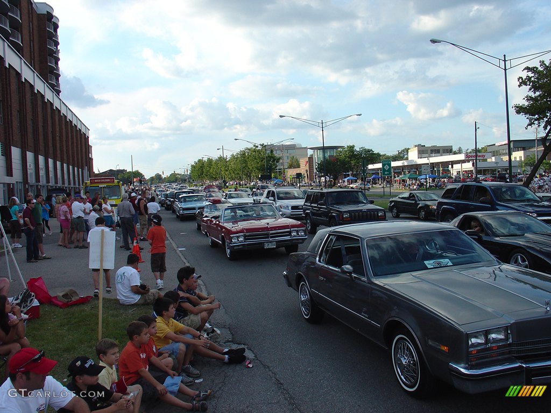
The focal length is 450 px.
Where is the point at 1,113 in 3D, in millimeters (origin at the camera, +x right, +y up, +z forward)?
(-21117, 7150, 34312)

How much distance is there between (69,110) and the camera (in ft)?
214

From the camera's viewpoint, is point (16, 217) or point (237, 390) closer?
point (237, 390)

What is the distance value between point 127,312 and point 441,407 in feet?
18.0

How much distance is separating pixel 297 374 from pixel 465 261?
7.88 ft

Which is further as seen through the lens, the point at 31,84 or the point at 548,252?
the point at 31,84

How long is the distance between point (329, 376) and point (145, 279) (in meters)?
6.93

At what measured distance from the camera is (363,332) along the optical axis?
5.13 metres

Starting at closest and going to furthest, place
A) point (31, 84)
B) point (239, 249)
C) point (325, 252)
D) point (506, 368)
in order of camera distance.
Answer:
point (506, 368) < point (325, 252) < point (239, 249) < point (31, 84)

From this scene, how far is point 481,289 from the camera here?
4.36 m

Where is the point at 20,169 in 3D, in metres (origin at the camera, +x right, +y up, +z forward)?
(-21.71, 3.13, 37.88)

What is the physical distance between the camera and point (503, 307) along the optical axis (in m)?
3.92

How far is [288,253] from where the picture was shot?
13.3 m

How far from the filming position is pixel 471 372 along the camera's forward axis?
3.57 metres

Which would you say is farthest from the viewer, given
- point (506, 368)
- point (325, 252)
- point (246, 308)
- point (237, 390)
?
point (246, 308)

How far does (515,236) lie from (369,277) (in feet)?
17.2

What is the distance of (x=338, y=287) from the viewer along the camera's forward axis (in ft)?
18.8

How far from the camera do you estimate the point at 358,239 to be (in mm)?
5723

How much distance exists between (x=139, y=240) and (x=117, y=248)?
69.6 inches

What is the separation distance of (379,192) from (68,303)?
49.9 m

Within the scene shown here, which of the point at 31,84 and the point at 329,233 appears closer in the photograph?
the point at 329,233

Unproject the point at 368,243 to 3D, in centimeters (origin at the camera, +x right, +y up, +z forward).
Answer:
(115, -47, 554)

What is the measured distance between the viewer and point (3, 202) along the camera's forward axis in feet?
99.1
